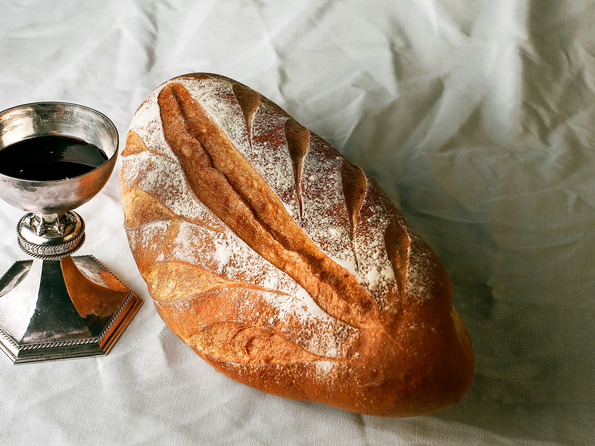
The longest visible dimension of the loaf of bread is 0.27 meters.
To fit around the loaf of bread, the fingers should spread 0.16 meters.
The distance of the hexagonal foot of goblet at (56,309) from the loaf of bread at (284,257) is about 0.17 meters.
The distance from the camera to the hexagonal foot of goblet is 0.56 meters.
